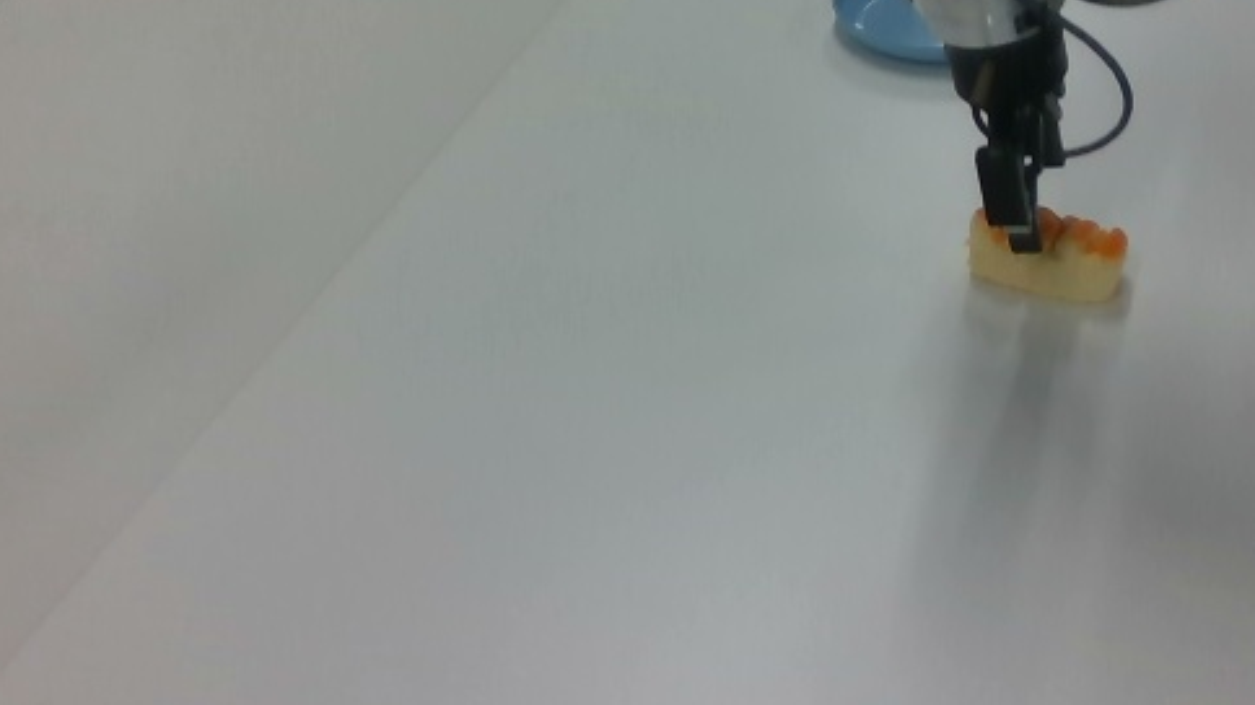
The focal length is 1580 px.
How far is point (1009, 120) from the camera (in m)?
1.029
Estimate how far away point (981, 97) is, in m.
1.026
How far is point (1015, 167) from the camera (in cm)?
101.4
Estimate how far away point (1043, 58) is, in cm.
100.5
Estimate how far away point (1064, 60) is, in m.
1.025
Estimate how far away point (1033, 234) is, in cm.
107.3
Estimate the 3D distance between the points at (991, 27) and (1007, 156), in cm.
8.7
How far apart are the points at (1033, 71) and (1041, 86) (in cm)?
1.4
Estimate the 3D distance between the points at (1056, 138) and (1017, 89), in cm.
13.0
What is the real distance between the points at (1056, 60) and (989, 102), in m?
0.049
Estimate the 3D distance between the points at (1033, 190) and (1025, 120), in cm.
4.8
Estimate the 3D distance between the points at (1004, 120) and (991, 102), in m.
0.016
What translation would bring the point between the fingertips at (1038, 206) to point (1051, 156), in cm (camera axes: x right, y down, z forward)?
1.5, -3.6, 2.2
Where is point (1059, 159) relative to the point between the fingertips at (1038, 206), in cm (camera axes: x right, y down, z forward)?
2.1, -3.4, 2.1
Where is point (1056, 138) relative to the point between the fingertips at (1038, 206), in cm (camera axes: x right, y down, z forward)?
1.5, -4.8, 0.9
